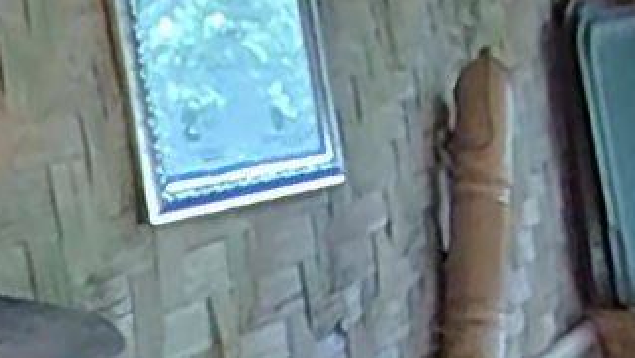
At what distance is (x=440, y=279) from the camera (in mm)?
1525

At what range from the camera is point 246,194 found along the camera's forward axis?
114.0 centimetres

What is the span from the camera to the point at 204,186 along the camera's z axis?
1084 millimetres

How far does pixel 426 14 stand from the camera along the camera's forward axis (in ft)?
5.430

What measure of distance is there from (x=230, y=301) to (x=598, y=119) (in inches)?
43.84

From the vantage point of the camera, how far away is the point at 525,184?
1.971 m

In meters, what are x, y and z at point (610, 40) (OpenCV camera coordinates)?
(0.498, -0.235, 2.200)

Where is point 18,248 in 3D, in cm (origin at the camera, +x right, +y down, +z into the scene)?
(-21.7, 5.0, 88.4)

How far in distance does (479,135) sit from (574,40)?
573 millimetres

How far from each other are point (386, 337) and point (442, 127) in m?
0.342

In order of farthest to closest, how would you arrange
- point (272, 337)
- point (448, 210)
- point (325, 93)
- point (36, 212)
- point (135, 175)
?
point (448, 210), point (325, 93), point (272, 337), point (135, 175), point (36, 212)

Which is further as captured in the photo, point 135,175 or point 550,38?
point 550,38

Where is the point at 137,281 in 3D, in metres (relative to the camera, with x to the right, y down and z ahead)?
(-0.148, 0.085, 1.010)

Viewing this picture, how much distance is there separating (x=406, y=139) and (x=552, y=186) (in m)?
0.550

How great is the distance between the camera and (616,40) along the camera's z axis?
2225 millimetres

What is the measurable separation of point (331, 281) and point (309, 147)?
14.8cm

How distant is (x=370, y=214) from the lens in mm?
1397

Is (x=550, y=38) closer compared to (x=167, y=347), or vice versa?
(x=167, y=347)

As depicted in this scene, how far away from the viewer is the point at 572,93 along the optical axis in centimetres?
207.1

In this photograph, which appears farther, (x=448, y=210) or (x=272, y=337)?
(x=448, y=210)

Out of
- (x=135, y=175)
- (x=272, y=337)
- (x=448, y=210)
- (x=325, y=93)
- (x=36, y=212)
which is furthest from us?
(x=448, y=210)

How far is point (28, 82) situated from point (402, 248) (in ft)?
2.097

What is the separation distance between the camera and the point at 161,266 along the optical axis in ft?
3.417
